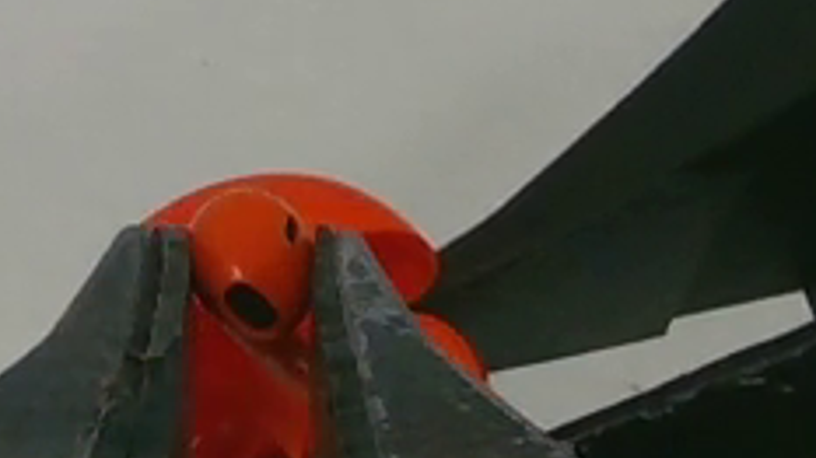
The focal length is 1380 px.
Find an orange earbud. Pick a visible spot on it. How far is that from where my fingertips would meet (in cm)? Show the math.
Where the fingertips would meet: pixel (254, 264), depth ≈ 14.9 cm
Orange earbud: pixel (246, 239), depth ≈ 14.0 cm
Forward = object depth - fingertip depth = 14.0 - 14.9 = -0.9 cm
Right of the fingertips ≈ -0.1 cm
Down from the fingertips ≈ -0.4 cm
Straight-line distance = sqrt(forward^2 + right^2 + down^2) = sqrt((-0.9)^2 + (-0.1)^2 + (-0.4)^2) = 1.0 cm
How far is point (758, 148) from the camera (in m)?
0.154
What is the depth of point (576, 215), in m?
0.165
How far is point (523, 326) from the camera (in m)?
0.186
